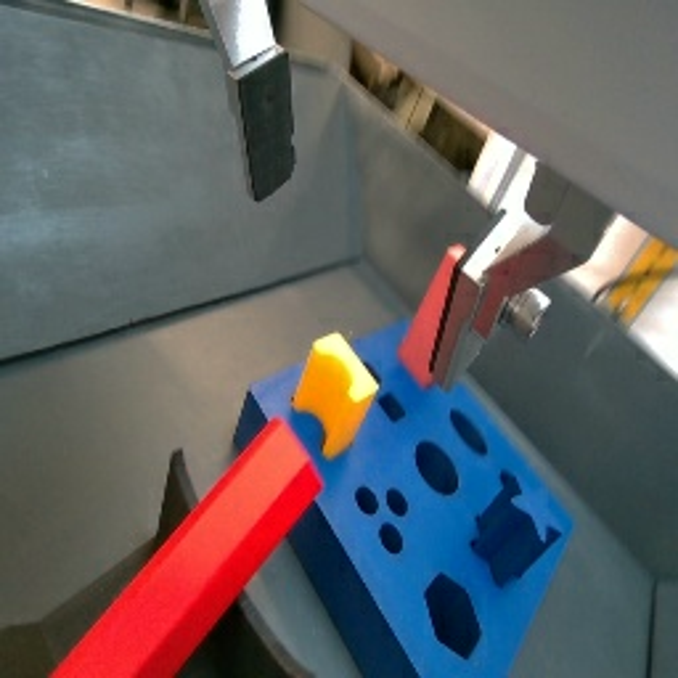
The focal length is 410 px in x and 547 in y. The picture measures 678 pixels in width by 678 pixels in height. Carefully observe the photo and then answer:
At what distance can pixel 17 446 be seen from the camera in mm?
279

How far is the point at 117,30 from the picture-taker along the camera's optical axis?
380mm

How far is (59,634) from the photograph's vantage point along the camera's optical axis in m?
0.225

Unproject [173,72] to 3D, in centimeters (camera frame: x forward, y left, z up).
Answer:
(41.9, 16.2, 20.4)

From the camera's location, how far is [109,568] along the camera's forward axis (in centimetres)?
26.0

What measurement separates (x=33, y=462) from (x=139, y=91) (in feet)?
0.876

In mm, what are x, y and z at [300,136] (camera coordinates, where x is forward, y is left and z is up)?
(551, 41, 203)

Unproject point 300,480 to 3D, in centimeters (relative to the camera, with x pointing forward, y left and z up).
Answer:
(21.2, 1.6, -5.5)

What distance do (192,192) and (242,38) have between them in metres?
0.318

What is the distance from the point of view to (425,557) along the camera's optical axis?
298 mm

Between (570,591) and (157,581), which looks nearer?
(157,581)

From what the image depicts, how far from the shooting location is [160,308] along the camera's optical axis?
0.395 m

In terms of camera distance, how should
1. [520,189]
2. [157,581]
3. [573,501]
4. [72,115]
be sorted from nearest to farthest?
[157,581], [72,115], [573,501], [520,189]

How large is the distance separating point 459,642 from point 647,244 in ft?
1.402

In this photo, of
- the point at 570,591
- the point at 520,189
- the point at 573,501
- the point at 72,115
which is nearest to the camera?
the point at 72,115

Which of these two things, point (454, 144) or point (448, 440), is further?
point (454, 144)

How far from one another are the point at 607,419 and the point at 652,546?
11.4cm

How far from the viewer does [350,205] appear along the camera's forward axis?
2.038ft

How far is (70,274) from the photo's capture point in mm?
339

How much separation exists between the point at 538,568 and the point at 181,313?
1.209 feet

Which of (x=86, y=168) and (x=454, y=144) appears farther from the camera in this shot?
(x=454, y=144)

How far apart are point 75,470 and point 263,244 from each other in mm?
275

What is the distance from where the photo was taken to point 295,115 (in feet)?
1.787
